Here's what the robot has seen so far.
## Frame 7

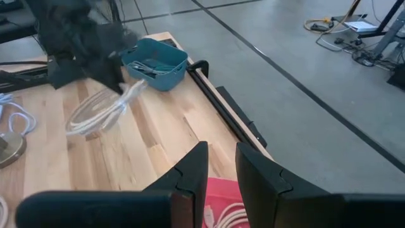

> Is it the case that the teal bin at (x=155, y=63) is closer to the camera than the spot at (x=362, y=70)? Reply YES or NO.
YES
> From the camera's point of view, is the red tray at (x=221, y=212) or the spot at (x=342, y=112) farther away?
spot at (x=342, y=112)
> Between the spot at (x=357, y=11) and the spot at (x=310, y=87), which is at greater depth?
spot at (x=357, y=11)
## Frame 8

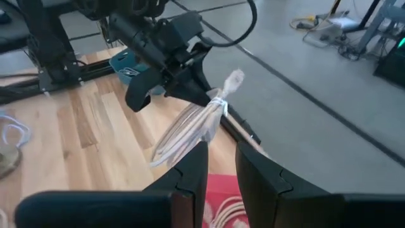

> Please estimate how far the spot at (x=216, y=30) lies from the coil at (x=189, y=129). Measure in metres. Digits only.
3.04
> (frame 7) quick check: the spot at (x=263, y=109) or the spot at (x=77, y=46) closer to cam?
spot at (x=77, y=46)
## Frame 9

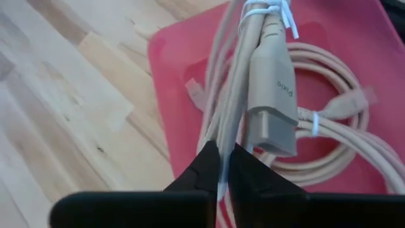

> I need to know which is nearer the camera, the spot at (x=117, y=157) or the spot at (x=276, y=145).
spot at (x=276, y=145)
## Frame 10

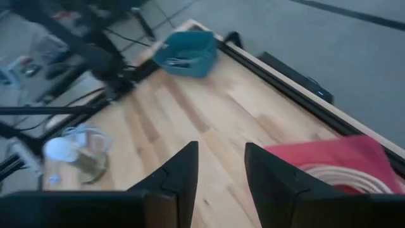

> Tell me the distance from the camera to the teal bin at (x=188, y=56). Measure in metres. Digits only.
0.73
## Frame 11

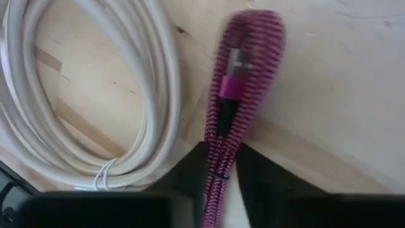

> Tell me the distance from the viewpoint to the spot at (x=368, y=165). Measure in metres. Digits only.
0.09
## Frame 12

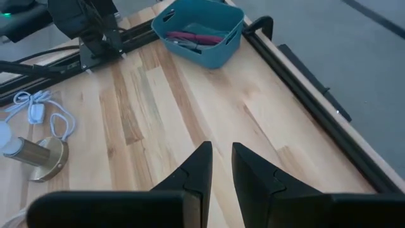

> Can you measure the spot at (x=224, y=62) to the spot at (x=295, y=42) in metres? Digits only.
1.45
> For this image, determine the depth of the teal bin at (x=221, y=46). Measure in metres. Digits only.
0.43
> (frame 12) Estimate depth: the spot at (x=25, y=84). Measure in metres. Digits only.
0.57
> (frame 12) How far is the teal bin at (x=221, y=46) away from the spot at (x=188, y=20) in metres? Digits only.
0.19
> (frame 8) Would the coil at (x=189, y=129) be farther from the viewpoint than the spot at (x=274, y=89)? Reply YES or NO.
NO
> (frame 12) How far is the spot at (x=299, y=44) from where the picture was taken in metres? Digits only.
1.64
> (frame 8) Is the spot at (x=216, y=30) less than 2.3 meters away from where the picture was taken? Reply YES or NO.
NO
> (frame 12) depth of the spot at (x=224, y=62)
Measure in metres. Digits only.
0.49
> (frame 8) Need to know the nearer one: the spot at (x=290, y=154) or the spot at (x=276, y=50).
spot at (x=290, y=154)
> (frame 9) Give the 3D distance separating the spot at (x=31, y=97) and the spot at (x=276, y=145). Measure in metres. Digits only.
0.38
